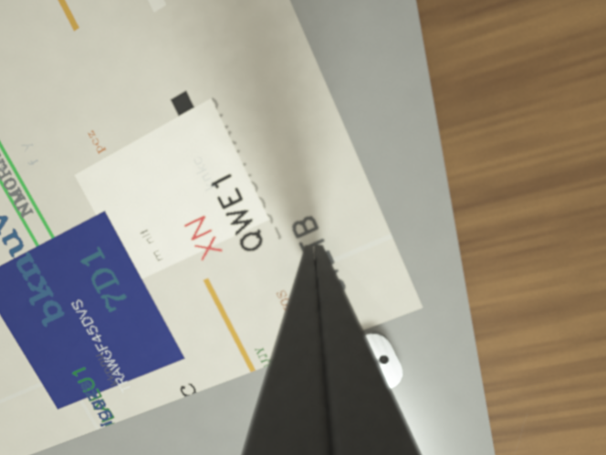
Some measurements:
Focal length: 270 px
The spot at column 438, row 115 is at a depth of 9.0cm.
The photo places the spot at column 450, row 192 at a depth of 9.3cm.
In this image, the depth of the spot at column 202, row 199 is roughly 9.9cm.
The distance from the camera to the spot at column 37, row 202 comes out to 10.5cm.
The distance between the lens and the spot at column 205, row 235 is 10.1cm.
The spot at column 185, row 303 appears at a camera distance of 10.6cm.
